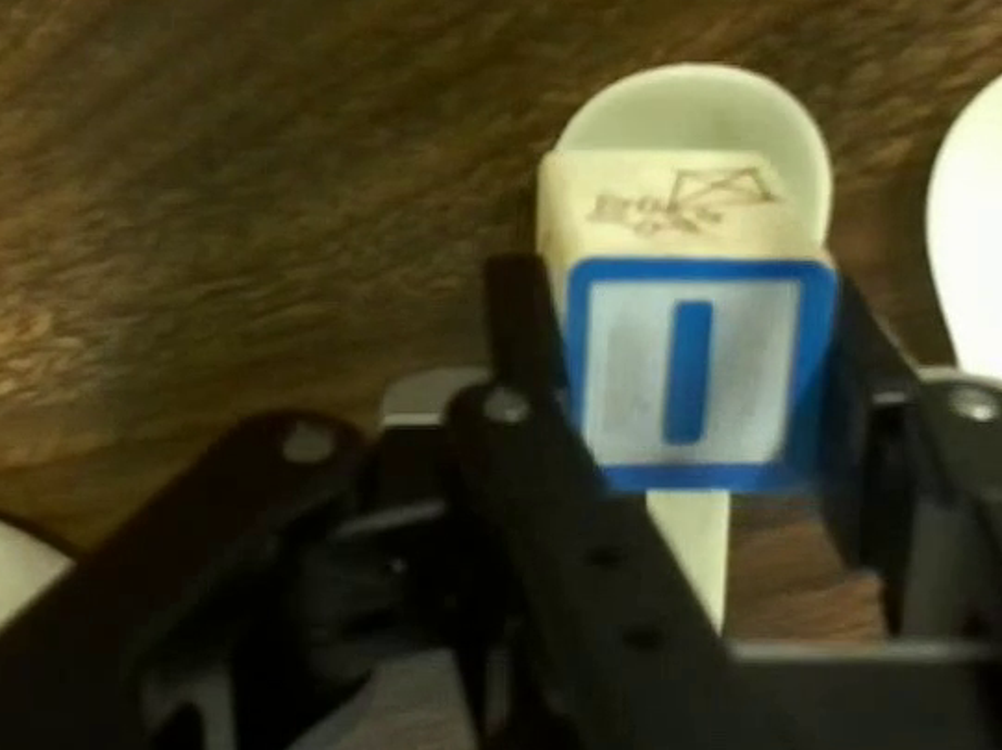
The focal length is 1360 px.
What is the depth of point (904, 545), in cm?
12.9
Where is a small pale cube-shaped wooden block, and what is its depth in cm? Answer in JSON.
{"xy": [689, 273], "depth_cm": 14.8}
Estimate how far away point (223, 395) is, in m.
0.204
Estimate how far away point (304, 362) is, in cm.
20.1
